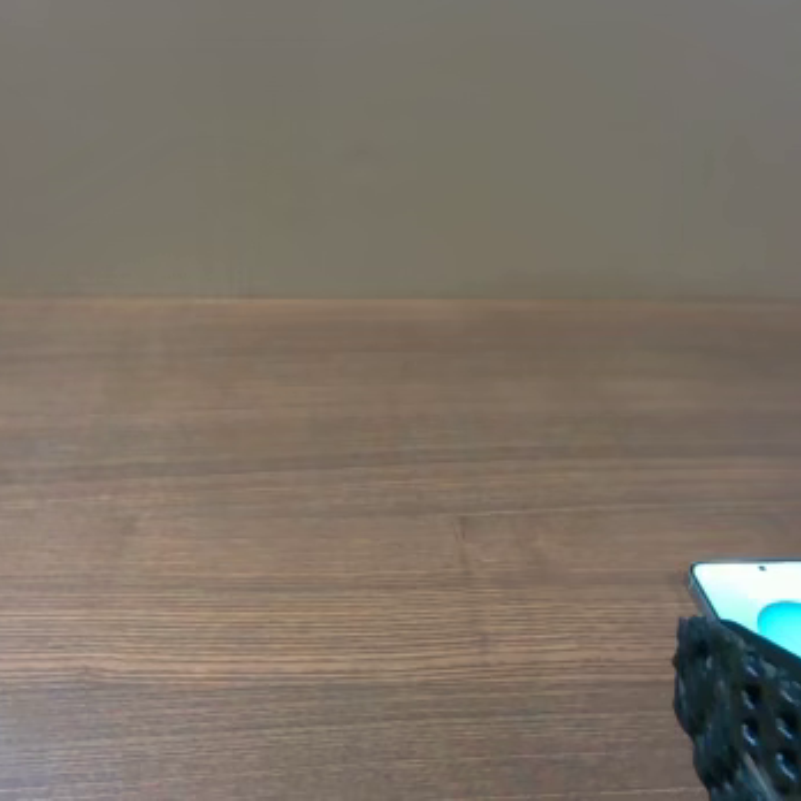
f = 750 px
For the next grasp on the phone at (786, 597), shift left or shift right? right
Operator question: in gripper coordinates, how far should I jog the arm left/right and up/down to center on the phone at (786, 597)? 19.7 centimetres right / 15.6 centimetres down
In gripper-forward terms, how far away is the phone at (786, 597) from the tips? 18.5 centimetres
